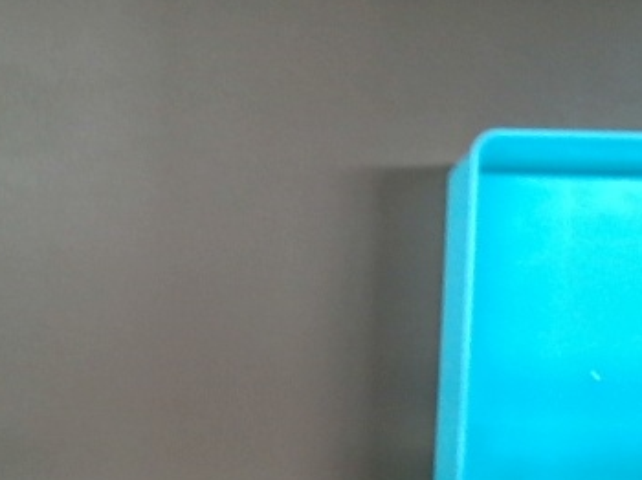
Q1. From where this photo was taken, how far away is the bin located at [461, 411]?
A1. 41.0 cm

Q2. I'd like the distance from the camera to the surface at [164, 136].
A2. 49.9 cm

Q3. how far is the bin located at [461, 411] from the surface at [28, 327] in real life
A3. 30.6 cm

